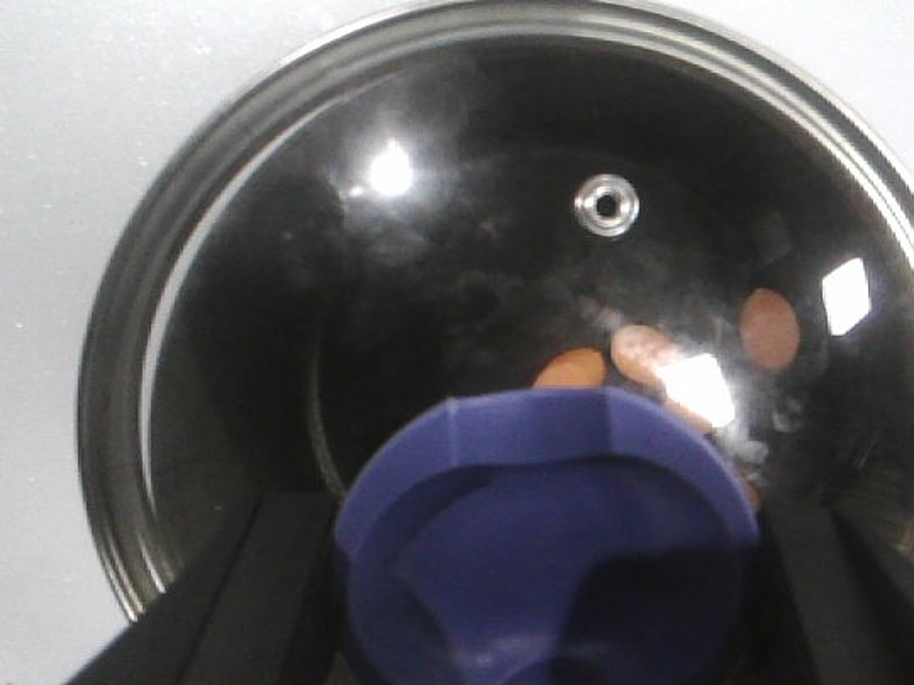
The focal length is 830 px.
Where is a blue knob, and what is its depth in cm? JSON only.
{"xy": [548, 543], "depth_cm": 9.9}
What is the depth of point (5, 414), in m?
0.26
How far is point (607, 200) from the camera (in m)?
0.25
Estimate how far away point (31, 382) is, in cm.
25.6
